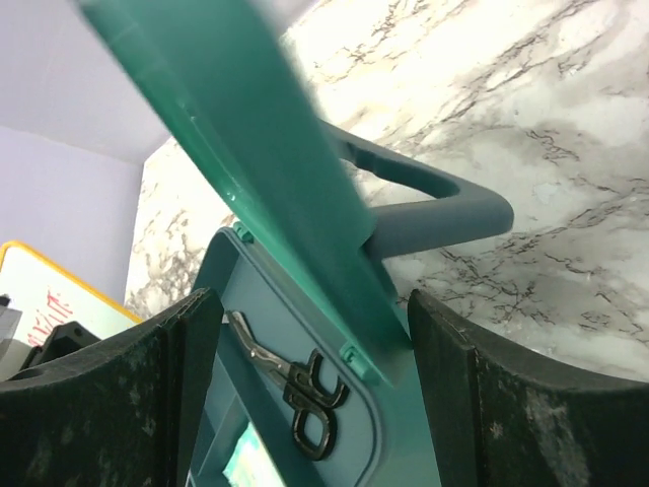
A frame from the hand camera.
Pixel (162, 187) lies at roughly 32.8 inches from the camera.
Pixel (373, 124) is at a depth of 15.4 inches.
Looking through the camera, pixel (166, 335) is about 4.0 inches away.
